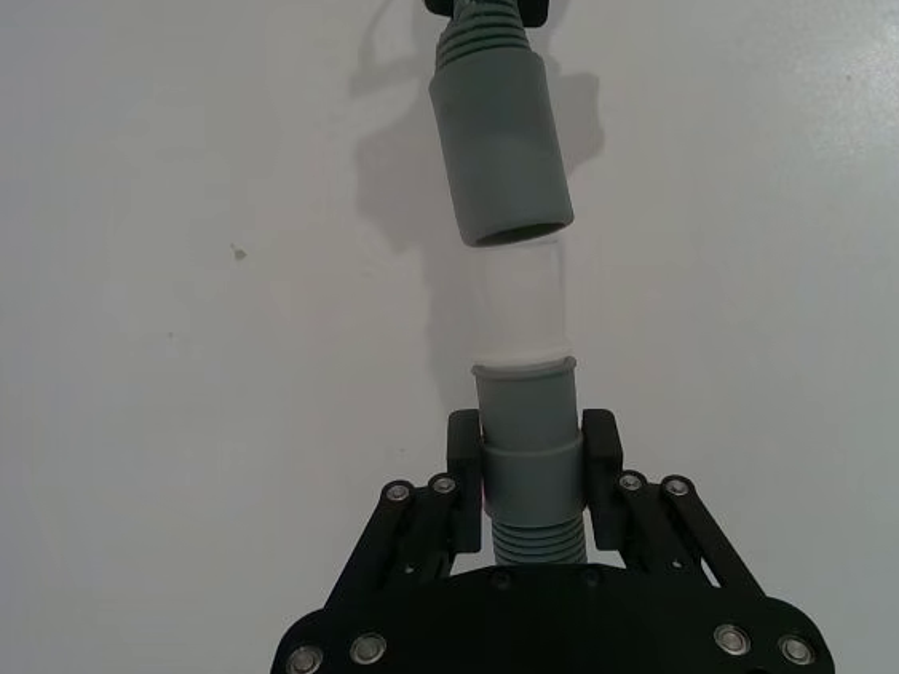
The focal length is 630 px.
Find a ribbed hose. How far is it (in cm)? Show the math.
Pixel: (554, 542)
Opposite edges: (493, 546), (585, 539)
Apparent size = sqrt((585 - 493)^2 + (546 - 539)^2) = 92 px
True size ≈ 2.3 cm
Distance from the camera = focal length * true size / apparent size = 630 * 2.3 / 92 = 15.8 cm
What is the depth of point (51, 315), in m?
0.27
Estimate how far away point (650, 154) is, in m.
0.23
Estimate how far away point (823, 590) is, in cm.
20.5
